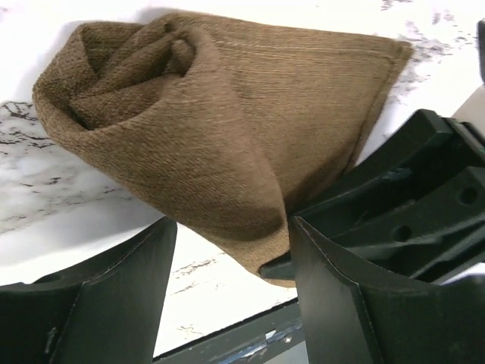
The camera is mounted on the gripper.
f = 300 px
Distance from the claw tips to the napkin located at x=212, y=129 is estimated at 6 cm.
